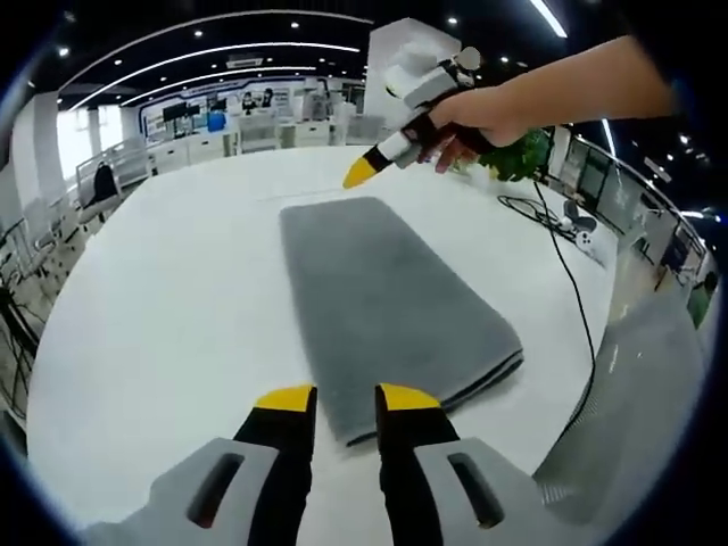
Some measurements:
Need the farther of the grey towel at <387, 313> and the spot at pixel <204, 438> from the camera.
the grey towel at <387, 313>
What's the range from the camera to the table at <171, 296>? Measure in cm.
22.6 cm
Please determine whether the spot at pixel <223, 190> is closer to the camera than the spot at pixel <398, 150>.
no
From the camera, how far is the spot at pixel <530, 270>? Measure in cm.
34.0 cm
